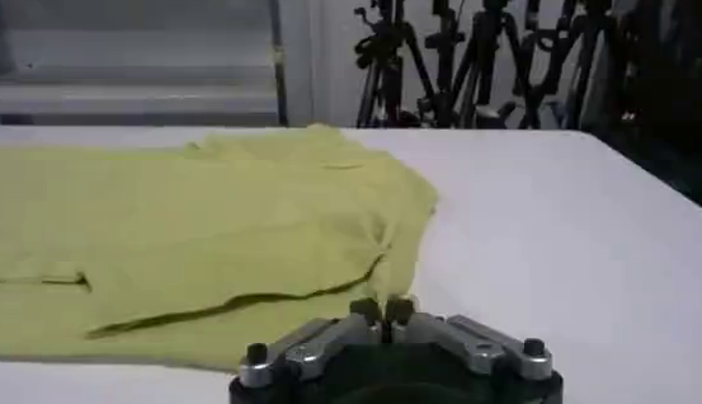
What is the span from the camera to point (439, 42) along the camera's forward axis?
3.467 feet

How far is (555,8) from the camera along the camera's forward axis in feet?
3.910

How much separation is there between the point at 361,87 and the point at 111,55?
785 millimetres

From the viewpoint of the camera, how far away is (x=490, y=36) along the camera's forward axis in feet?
3.535

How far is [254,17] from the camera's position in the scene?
1272 millimetres

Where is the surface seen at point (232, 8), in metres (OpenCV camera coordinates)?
(-0.343, -0.563, 1.263)

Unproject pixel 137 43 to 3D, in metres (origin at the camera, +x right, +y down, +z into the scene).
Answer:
(-0.644, -0.476, 1.317)

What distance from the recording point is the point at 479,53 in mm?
1090

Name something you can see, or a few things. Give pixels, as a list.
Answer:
- shirt [188, 233]

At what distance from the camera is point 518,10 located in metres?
1.131

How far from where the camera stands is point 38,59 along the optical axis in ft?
4.409

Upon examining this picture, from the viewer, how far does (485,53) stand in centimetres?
110.5

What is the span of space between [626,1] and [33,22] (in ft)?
5.422
